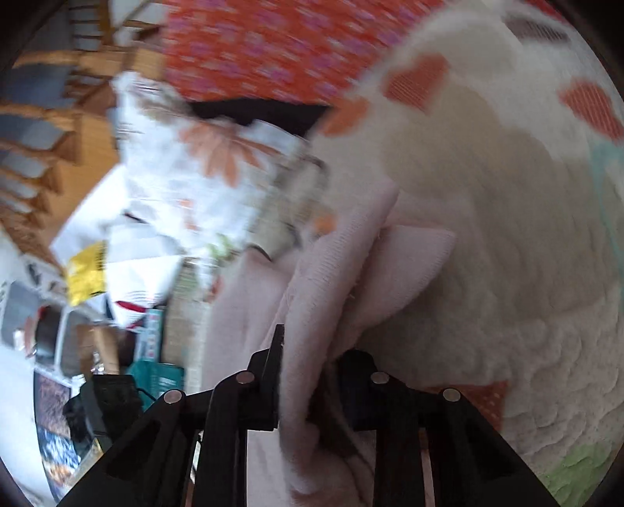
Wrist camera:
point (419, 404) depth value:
2.5 inches
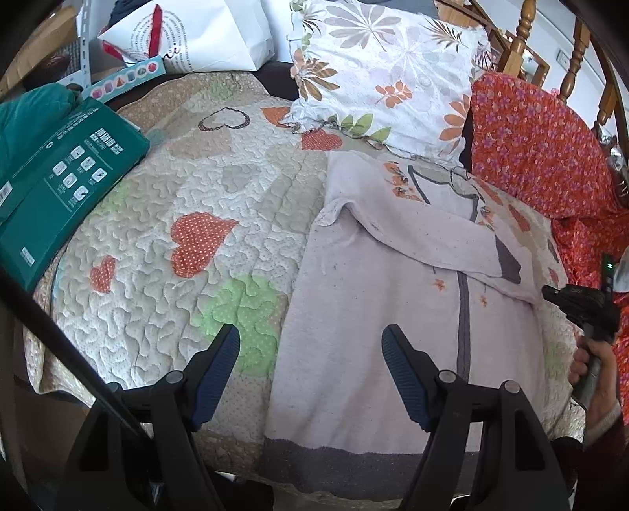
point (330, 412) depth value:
7.3 inches
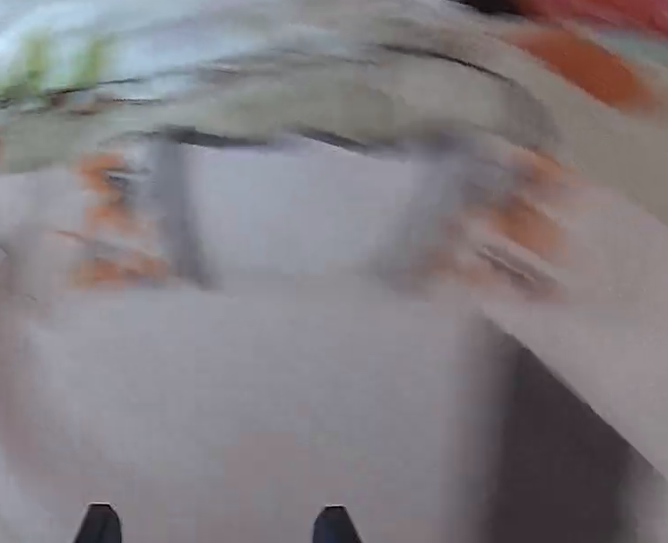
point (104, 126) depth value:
13.2 inches
